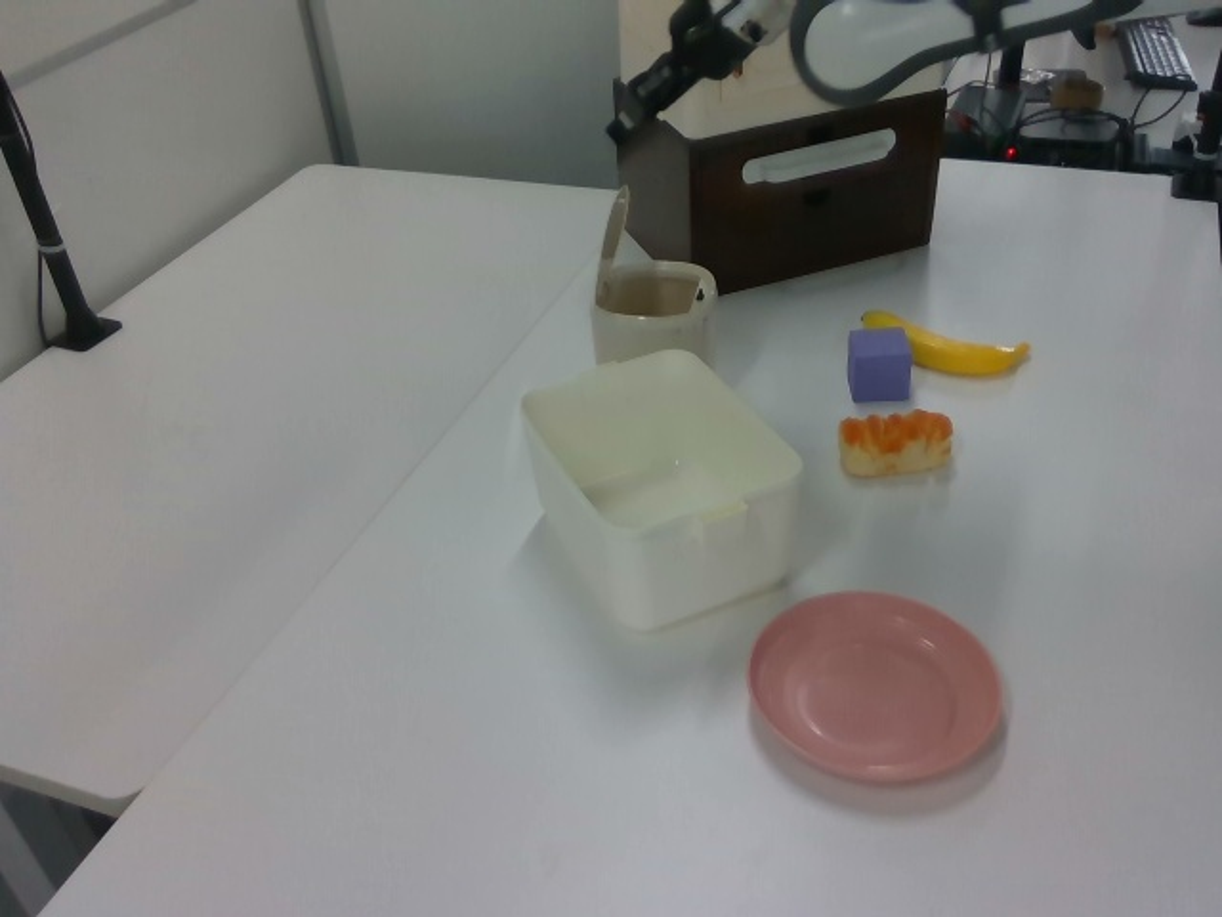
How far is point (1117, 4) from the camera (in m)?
0.820
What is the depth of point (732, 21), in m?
0.995
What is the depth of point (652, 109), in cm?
110.3
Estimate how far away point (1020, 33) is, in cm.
84.5
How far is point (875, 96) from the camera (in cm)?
90.6
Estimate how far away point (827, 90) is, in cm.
91.2
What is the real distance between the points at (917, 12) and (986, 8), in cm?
4.8
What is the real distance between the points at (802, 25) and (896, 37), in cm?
7.4
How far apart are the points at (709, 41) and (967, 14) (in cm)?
24.8
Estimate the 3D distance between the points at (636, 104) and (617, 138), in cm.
7.1
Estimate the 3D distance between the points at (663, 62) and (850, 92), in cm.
21.4
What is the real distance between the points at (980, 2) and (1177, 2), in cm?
13.9
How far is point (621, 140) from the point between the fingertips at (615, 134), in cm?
1.3
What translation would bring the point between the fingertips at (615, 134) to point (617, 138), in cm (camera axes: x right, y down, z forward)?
0.2, 0.8, -1.5
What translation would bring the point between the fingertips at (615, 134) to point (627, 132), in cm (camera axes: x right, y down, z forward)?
1.1, 0.3, -1.6
